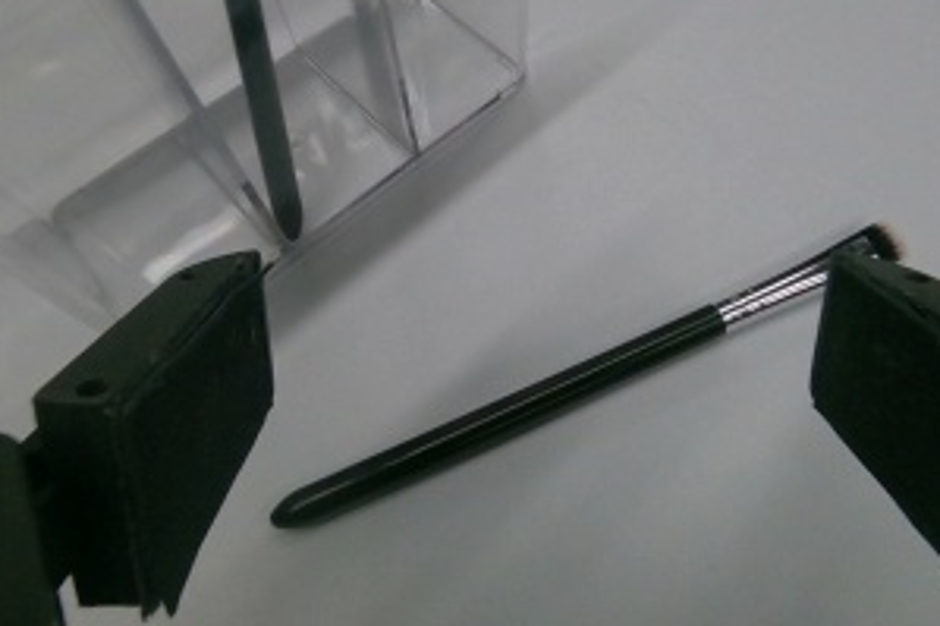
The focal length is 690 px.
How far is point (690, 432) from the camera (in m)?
0.143
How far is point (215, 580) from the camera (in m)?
0.135
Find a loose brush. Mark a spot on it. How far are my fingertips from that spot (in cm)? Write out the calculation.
Where the fingertips would meet: pixel (527, 294), depth ≈ 11.4 cm
Loose brush: pixel (573, 382), depth ≈ 14.5 cm
Forward = object depth − fingertip depth = 14.5 − 11.4 = 3.1 cm
Right of the fingertips ≈ 1.3 cm
Down from the fingertips ≈ 2.1 cm
Distance = √(forward² + right² + down²) = √(3.1² + 1.3² + 2.1²) = 4.0 cm
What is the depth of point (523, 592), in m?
0.130
